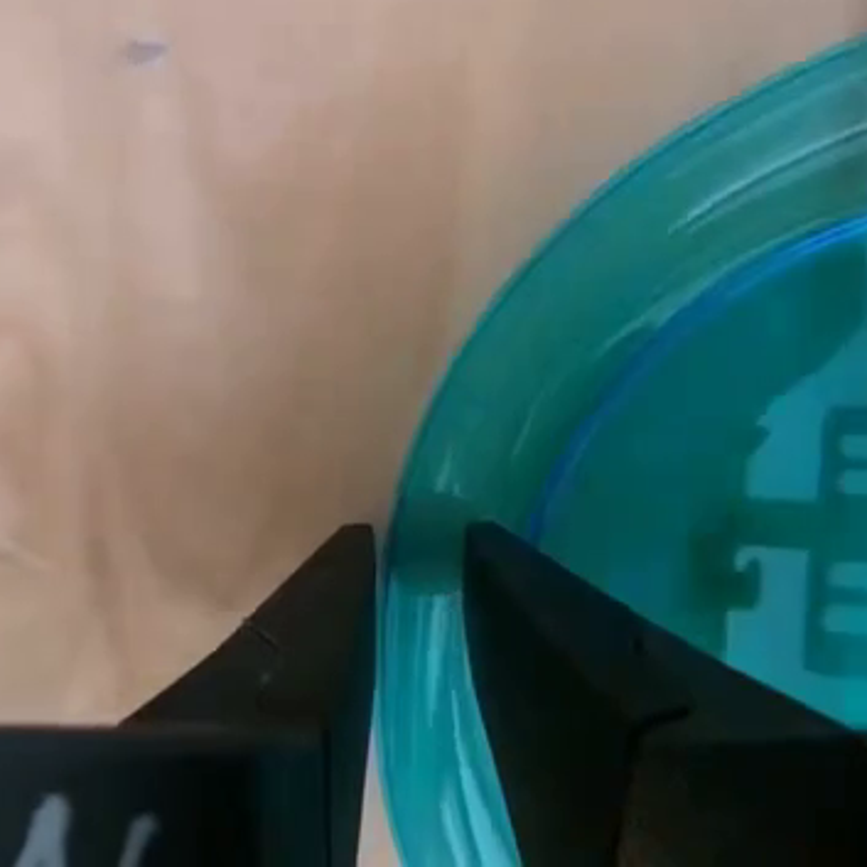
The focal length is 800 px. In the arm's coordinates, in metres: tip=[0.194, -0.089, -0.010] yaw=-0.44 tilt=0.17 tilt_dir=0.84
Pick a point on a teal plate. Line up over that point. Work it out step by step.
Teal plate: at (779, 399)
Spot straight below the gripper: (410, 560)
Gap right in the picture ≈ 0.050 m
Gap up in the picture ≈ 0.023 m
Picture right, in the arm's axes = (cos(yaw), sin(yaw)) = (cos(-0.44), sin(-0.44)) = (0.905, -0.426)
Picture up, in the arm's axes = (-sin(yaw), cos(yaw)) = (0.426, 0.905)
Move = gap right * picture right + gap up * picture up = 0.050 * (0.905, -0.426) + 0.023 * (0.426, 0.905) = (0.055, 0.000) m
Target = tip + move = (0.194, -0.089) + (0.055, 0.000) = (0.249, -0.089) m
Length of the move = sqrt(0.055^2 + 0.000^2) = 0.055 m
Lined up before the move (within 0.02 m)? 0.055 >= 0.02, so no
